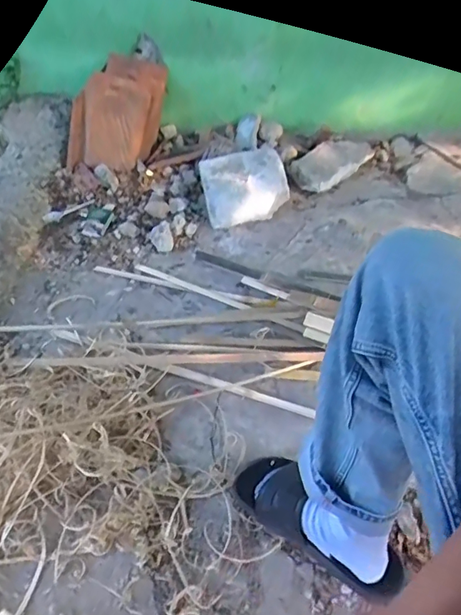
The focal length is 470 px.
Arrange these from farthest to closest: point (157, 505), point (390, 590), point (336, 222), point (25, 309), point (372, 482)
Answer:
point (336, 222) > point (25, 309) > point (157, 505) > point (390, 590) > point (372, 482)

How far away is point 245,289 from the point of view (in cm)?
112.5

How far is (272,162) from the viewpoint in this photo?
1352mm

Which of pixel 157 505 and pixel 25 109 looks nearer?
pixel 157 505

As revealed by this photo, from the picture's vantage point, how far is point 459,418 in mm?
399

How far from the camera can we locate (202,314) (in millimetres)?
1100

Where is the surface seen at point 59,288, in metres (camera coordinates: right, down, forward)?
(-0.433, -0.048, 1.193)

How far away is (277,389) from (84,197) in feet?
2.86

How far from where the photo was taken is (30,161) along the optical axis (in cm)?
145.4

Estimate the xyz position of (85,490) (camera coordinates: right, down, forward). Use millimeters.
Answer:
(-250, 316, 813)

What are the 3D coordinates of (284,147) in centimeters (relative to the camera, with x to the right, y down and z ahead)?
(17.6, -52.2, 153.2)

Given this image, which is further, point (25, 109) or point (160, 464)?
point (25, 109)

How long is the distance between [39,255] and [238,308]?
1.918 feet

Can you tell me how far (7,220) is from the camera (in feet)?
4.19

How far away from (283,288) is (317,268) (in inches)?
4.53

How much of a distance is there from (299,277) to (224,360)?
0.970ft

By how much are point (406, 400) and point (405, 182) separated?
45.50 inches

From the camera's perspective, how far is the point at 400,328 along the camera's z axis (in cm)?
42.3

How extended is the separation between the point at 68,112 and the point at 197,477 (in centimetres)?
127.5

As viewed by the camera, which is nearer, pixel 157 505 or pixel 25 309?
pixel 157 505

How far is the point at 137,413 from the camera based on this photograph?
91.0 cm

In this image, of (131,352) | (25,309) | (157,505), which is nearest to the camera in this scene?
(157,505)

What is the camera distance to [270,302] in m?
1.09
